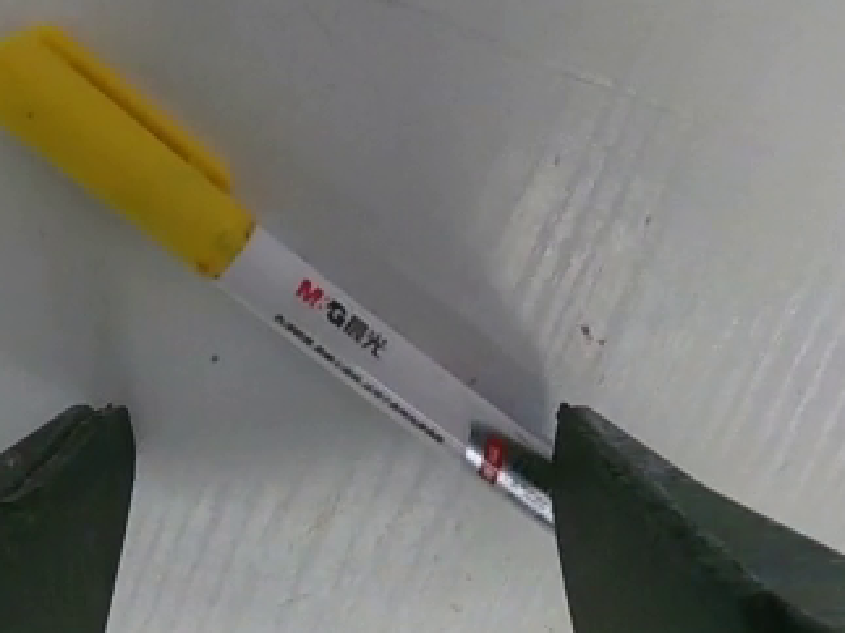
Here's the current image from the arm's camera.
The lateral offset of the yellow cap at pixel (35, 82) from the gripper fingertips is 0.039 meters to the left.
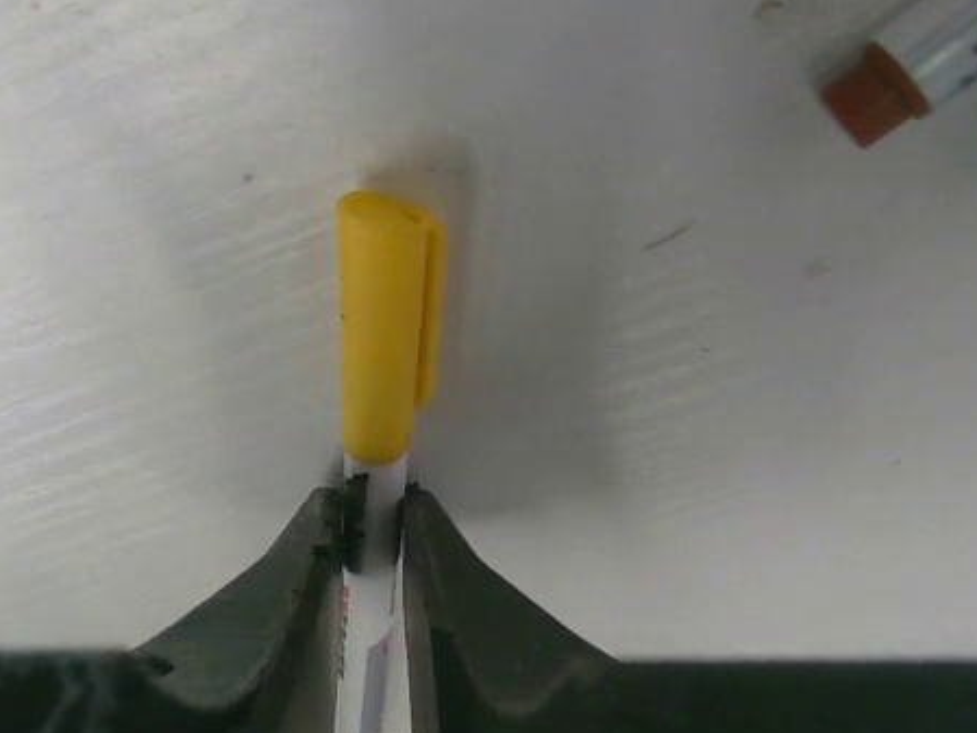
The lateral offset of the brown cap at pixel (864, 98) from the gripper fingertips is 0.056 meters to the right.
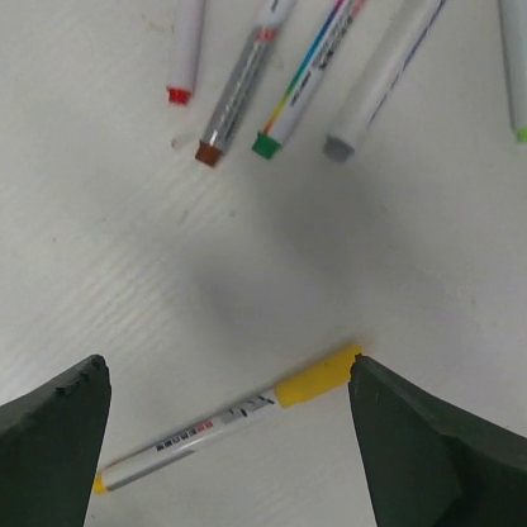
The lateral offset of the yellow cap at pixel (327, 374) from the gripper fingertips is 0.041 meters to the right.
